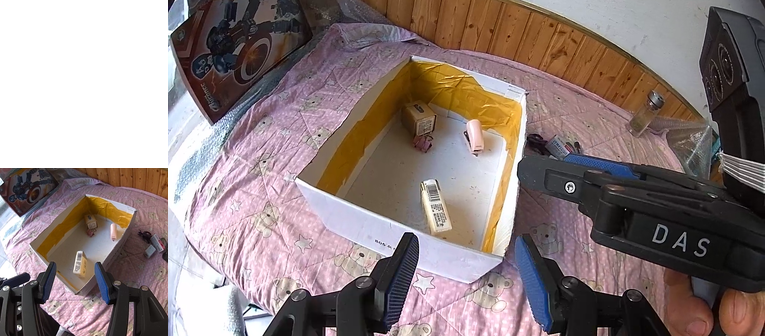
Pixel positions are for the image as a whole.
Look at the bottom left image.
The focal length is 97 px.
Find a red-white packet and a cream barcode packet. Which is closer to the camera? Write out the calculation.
Red-white packet: pixel (158, 242), depth ≈ 24.9 cm
Cream barcode packet: pixel (80, 264), depth ≈ 28.3 cm
Compare the depths: 24.9 < 28.3
Closer to the camera: red-white packet
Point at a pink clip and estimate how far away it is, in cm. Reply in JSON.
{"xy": [91, 233], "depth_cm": 39.6}
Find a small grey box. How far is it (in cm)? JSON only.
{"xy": [150, 251], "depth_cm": 26.3}
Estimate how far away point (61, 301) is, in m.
0.275
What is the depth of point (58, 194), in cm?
68.0
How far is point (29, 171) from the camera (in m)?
0.589
